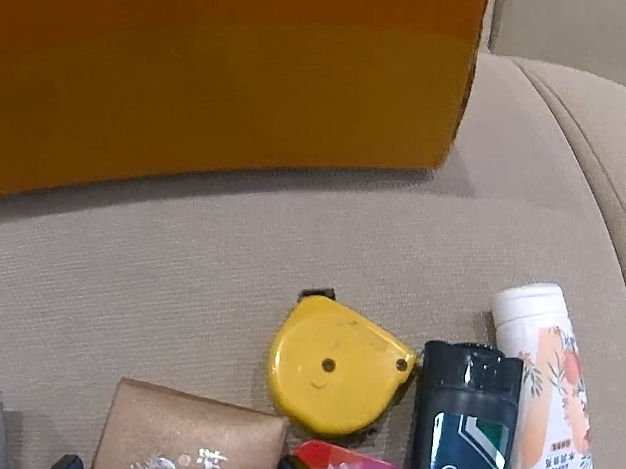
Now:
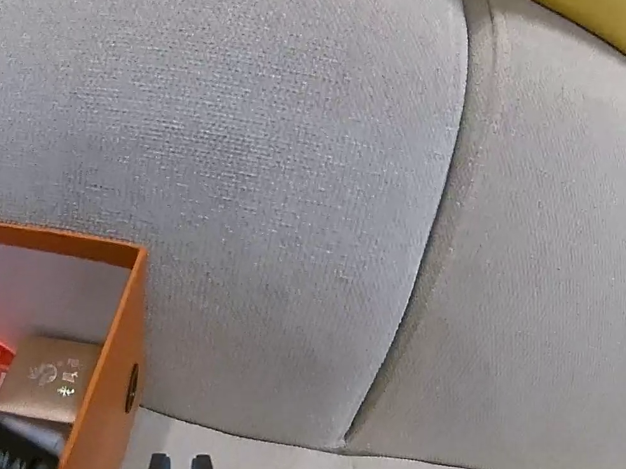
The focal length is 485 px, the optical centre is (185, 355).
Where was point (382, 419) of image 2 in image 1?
[513, 23]
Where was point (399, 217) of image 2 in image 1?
out of view
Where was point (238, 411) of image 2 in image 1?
hidden
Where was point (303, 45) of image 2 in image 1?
out of view
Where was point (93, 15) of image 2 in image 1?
out of view
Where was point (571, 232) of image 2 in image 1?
out of view
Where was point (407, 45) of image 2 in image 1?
out of view
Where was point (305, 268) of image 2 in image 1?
out of view
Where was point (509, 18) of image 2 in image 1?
out of view
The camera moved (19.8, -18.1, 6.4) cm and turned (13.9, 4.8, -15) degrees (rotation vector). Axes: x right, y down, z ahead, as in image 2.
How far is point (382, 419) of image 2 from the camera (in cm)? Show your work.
Match in image 1: (513, 23)
Lens distortion: too large to triangulate
Depth by eye ≈ 29.6 cm
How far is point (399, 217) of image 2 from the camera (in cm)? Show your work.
Match in image 1: out of view, so can't triangulate
Depth by eye ≈ 21.8 cm
